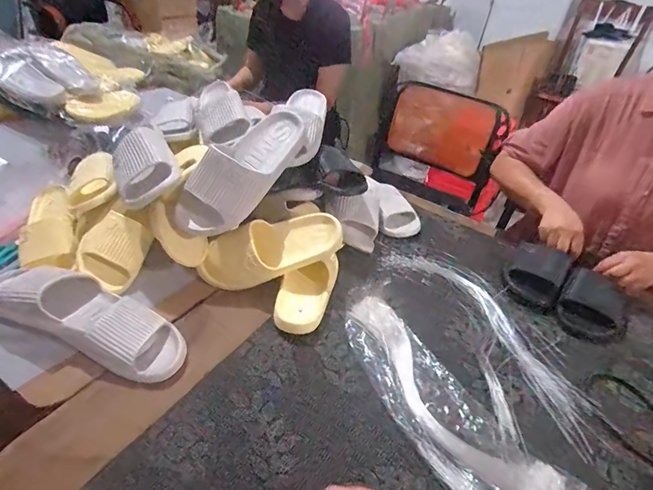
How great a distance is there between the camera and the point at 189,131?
85.9cm

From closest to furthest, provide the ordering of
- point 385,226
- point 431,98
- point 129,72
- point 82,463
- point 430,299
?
point 82,463
point 430,299
point 385,226
point 129,72
point 431,98

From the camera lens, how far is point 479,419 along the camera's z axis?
606 millimetres

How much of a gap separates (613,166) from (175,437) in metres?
0.99

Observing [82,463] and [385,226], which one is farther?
[385,226]

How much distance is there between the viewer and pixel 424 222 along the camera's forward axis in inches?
39.13

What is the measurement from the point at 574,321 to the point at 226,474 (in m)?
0.66

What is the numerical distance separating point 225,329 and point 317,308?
161 millimetres

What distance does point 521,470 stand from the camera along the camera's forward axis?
54.6cm

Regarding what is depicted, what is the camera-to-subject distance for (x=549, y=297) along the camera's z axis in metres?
0.82

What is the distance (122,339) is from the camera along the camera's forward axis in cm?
59.0

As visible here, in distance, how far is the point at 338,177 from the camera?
31.53 inches

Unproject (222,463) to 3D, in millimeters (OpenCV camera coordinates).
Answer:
(-131, 275, 511)

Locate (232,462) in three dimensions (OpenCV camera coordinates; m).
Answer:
(-0.120, 0.275, 0.515)

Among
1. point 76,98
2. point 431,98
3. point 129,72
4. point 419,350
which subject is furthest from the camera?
point 431,98

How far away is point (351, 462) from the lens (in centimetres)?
53.9

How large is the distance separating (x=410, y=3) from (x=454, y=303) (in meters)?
2.34

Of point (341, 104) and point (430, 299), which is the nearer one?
point (430, 299)

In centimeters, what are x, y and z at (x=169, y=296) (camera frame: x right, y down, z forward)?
(-28.1, 9.1, 72.3)

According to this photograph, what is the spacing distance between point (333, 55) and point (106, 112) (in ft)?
2.45

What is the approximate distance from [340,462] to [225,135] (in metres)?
0.62

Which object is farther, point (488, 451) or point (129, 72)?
point (129, 72)

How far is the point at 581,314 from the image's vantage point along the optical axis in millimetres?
787
